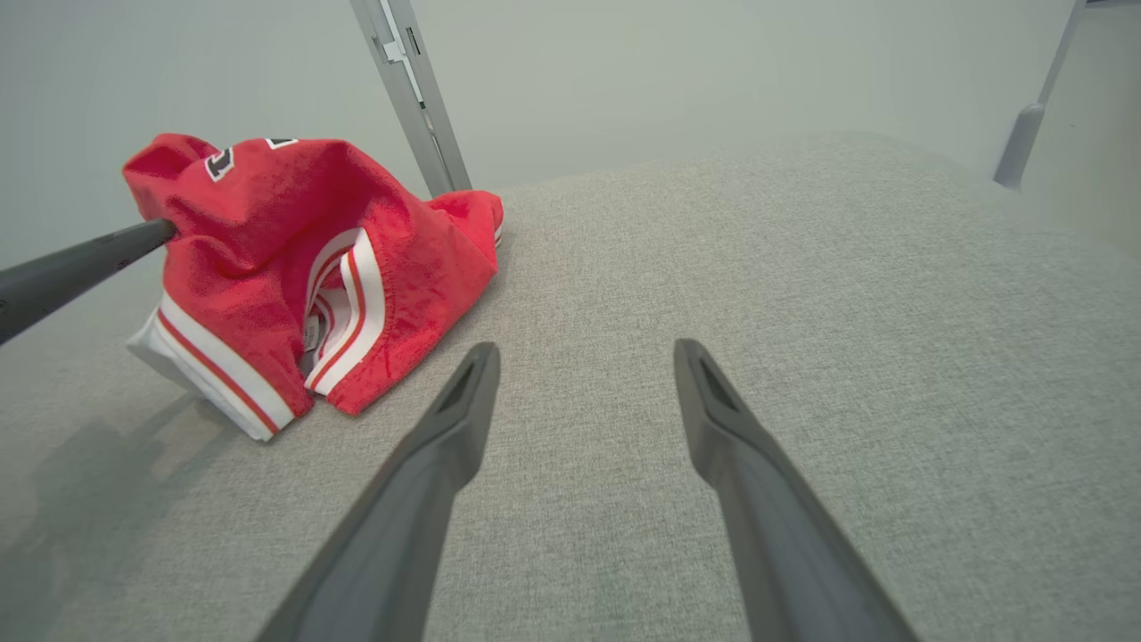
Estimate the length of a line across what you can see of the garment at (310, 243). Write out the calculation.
True size ≈ 14.0 cm
Opposite edges: (305, 412), (314, 140)
Apparent size = √((314 - 305)² + (412 - 140)²) = 272 px
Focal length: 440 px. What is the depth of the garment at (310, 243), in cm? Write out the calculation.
Distance = focal length · true size / apparent size = 440 · 14.0 / 272 = 22.6 cm
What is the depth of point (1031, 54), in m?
0.65
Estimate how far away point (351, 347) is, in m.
0.23
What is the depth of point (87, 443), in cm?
25.1
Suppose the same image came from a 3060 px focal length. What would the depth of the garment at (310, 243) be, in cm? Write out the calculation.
Distance = focal length · true size / apparent size = 3060 · 14.0 / 272 = 157.5 cm
